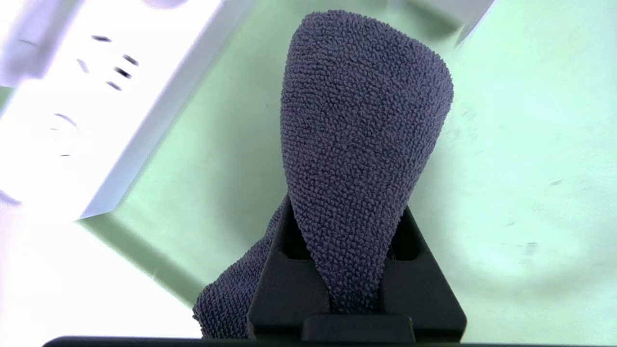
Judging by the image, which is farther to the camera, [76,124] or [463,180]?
[463,180]

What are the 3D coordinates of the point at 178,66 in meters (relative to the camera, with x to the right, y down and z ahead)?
(-0.059, -0.049, 0.138)

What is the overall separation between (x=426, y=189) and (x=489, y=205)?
0.107 ft

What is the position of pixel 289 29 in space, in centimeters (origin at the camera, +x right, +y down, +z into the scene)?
(-1.2, -8.1, 17.1)

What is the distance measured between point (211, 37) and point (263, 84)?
34mm

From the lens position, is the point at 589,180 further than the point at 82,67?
Yes

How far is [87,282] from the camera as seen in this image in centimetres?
16.6

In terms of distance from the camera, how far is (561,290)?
15.5 centimetres

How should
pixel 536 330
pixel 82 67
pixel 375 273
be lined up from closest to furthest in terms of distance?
pixel 375 273
pixel 82 67
pixel 536 330

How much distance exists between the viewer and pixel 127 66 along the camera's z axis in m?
0.13

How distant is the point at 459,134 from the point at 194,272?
154 mm

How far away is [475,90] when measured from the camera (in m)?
0.16

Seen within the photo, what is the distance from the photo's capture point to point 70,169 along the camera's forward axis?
5.27 inches

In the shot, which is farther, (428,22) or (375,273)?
(428,22)

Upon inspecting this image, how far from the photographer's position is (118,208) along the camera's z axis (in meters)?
0.17

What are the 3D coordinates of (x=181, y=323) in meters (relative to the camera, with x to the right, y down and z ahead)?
(-0.068, 0.076, 0.163)

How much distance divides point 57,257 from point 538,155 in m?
0.26

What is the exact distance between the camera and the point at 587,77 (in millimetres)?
161

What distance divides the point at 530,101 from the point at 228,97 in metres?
0.16

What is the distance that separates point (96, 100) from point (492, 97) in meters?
0.19

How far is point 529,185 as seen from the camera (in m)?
0.16

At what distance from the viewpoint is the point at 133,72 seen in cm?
13.4

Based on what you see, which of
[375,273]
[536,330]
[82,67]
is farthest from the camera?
[536,330]
